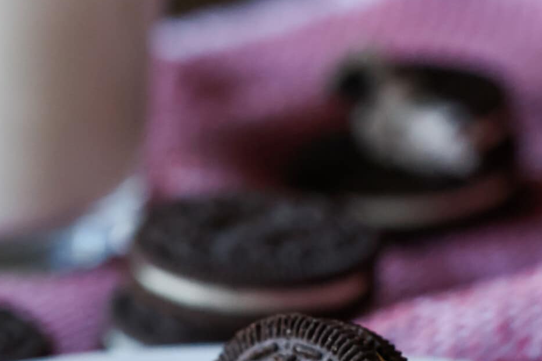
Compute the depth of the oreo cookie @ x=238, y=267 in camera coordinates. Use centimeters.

52.3 cm.

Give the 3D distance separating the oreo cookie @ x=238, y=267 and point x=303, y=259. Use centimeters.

1.4 cm.

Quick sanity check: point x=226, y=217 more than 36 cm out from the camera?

Yes.

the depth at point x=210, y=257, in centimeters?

52.7 cm.

